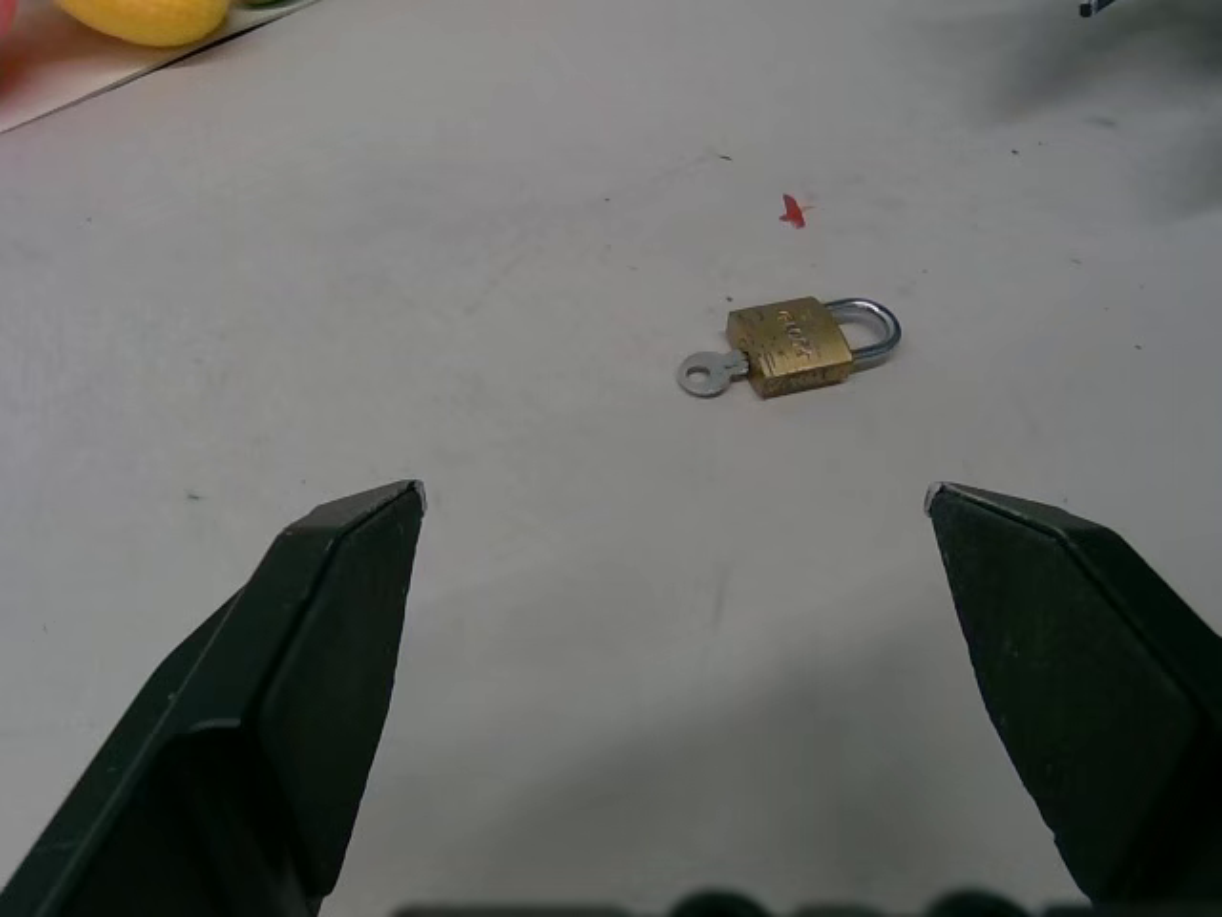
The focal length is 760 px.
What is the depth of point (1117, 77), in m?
0.257
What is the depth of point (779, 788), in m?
0.118
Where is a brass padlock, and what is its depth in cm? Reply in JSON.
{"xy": [791, 344], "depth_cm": 17.2}
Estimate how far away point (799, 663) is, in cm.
13.1
